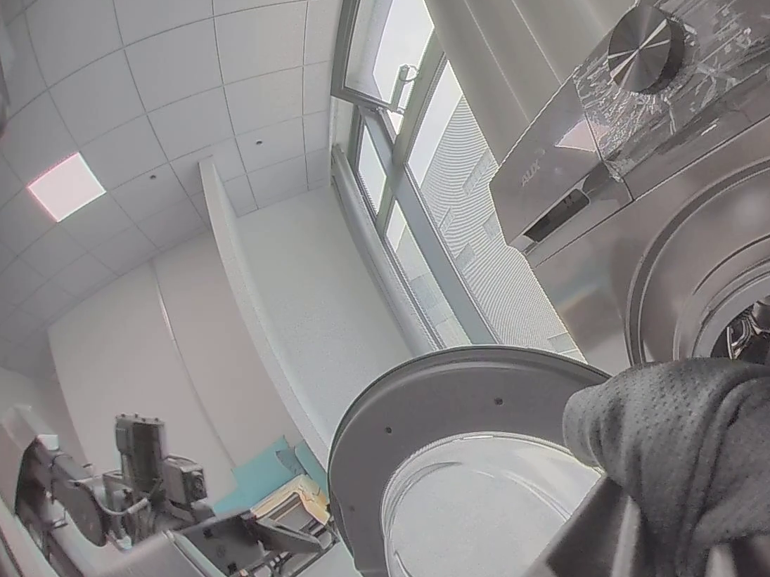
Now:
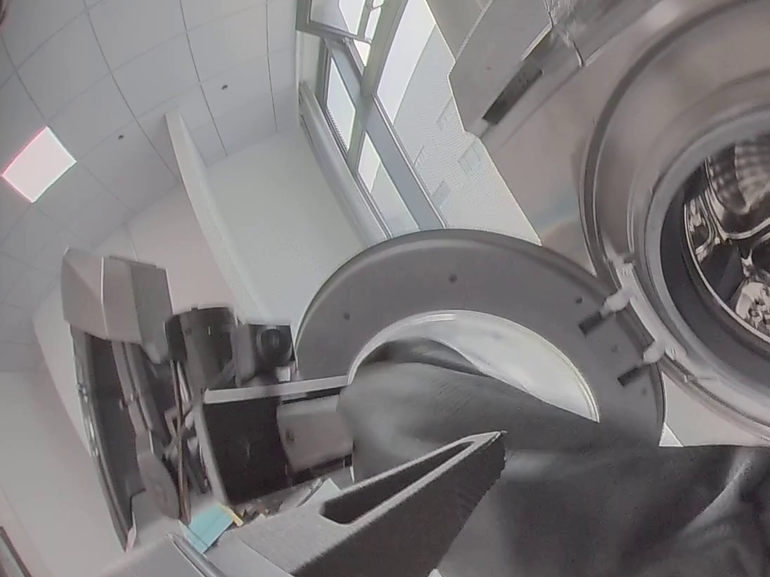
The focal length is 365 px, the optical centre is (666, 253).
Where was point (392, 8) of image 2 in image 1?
[425, 82]
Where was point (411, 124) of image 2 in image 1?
[437, 188]
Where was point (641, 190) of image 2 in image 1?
[688, 318]
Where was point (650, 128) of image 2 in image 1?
[699, 265]
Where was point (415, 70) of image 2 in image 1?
[444, 136]
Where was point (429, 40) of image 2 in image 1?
[457, 108]
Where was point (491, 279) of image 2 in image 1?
[536, 400]
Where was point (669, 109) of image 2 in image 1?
[719, 249]
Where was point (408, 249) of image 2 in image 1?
[455, 368]
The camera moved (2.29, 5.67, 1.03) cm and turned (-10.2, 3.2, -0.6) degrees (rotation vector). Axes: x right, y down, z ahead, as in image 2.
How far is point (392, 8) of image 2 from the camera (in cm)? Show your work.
In image 1: (425, 82)
Lens distortion: too large to triangulate
Depth: about 145.6 cm
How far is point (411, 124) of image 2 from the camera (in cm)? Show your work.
In image 1: (437, 188)
Lens distortion: too large to triangulate
Depth: about 198.8 cm
